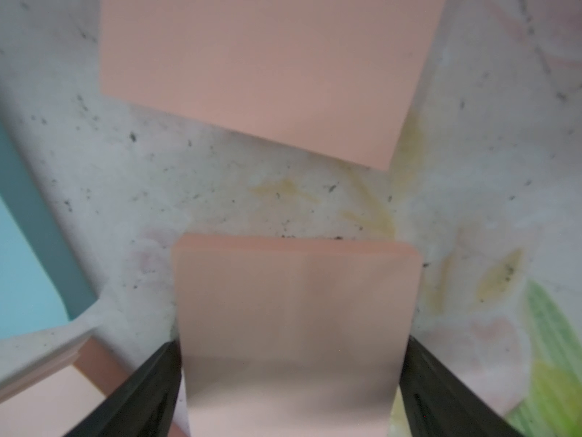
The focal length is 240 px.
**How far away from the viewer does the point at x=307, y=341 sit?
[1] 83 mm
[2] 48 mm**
[1] 83 mm

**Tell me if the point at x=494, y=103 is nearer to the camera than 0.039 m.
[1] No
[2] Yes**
[1] No

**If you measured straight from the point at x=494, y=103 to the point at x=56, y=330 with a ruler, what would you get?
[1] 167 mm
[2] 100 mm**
[1] 167 mm

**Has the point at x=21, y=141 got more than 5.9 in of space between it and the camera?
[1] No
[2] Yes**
[1] No

